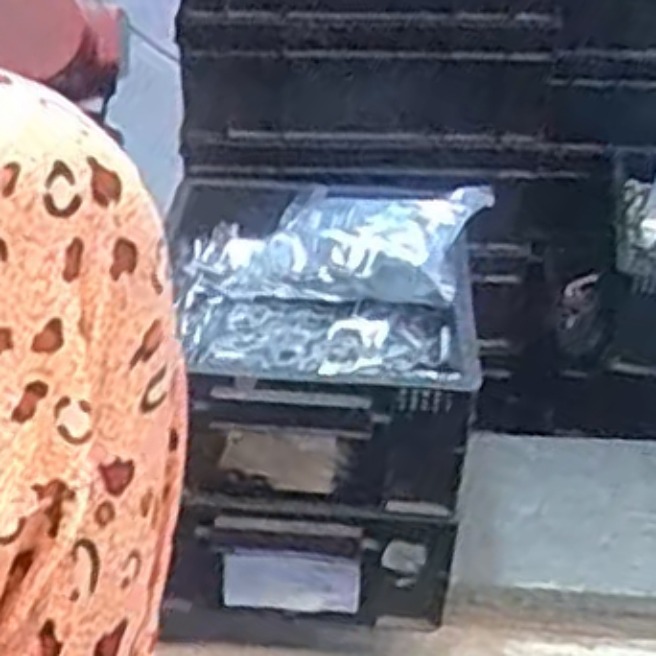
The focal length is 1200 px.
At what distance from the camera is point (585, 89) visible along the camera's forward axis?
1469mm

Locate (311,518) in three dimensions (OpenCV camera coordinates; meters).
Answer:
(-0.011, 0.135, 0.846)

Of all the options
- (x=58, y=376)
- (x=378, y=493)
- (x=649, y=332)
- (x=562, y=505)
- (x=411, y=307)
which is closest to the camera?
(x=58, y=376)

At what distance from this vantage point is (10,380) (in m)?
0.287

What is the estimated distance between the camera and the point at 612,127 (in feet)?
4.961

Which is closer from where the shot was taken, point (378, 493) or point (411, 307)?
point (378, 493)

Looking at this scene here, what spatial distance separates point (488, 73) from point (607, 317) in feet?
0.881

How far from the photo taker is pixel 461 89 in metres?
1.177

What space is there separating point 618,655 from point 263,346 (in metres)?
0.377

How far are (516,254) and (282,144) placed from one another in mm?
271

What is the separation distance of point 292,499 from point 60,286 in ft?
1.846

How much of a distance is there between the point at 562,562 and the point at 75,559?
0.764 meters

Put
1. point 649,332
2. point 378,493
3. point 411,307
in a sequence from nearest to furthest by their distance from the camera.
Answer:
point 378,493 < point 411,307 < point 649,332

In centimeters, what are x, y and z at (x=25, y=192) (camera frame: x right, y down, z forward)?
(-7.3, -3.3, 29.1)

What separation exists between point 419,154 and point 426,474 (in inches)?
16.24

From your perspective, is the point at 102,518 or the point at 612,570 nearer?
the point at 102,518

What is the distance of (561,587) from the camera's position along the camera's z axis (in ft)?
3.205

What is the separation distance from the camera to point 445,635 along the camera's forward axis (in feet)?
3.147

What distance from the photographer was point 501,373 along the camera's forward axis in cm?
128.7

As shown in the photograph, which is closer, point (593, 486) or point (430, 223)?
point (430, 223)

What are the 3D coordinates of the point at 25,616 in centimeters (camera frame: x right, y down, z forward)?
(-7.9, 7.5, 30.5)

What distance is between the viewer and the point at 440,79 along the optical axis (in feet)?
3.810

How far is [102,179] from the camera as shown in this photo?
1.008ft
